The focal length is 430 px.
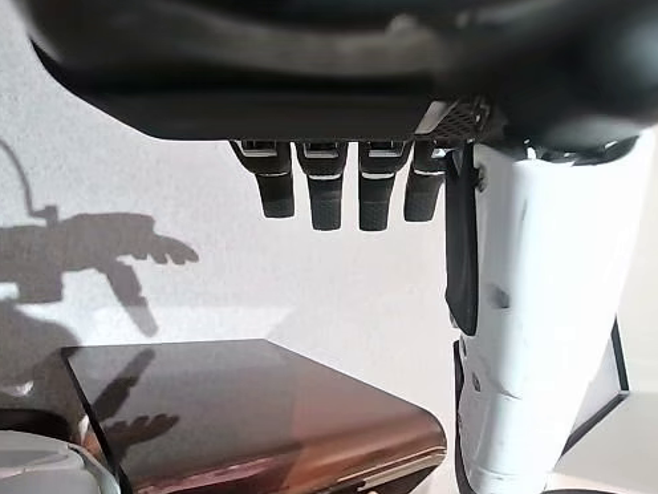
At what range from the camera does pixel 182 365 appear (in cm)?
50.7

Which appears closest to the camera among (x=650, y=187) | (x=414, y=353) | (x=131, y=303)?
(x=131, y=303)

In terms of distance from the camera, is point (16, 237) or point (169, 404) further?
point (16, 237)

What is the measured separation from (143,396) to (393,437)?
22.7 centimetres

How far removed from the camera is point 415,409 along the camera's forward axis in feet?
1.349

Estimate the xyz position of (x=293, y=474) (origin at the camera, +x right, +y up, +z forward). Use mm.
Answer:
(-25, -160, 298)

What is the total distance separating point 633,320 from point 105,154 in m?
1.741

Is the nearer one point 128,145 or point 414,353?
point 128,145

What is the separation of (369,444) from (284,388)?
0.133m

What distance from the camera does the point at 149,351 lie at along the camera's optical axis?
56.0 centimetres

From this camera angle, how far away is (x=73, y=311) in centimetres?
55.6

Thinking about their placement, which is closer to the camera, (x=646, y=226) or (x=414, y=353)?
(x=414, y=353)

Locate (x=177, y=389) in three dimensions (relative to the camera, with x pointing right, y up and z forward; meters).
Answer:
(-0.147, -0.138, 0.417)

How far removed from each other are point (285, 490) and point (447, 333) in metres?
0.748

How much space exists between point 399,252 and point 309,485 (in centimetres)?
65.1

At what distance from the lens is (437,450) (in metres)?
0.390

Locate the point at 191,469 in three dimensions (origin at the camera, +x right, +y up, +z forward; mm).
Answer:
(-86, -140, 269)

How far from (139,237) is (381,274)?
46.1 cm

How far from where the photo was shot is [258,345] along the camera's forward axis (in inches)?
25.76

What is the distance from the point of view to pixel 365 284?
33.37 inches

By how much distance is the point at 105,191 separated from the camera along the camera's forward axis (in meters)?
0.595

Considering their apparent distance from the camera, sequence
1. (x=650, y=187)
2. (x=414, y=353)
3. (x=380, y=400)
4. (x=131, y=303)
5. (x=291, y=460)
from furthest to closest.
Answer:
(x=650, y=187), (x=414, y=353), (x=131, y=303), (x=380, y=400), (x=291, y=460)

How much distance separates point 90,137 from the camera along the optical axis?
593mm
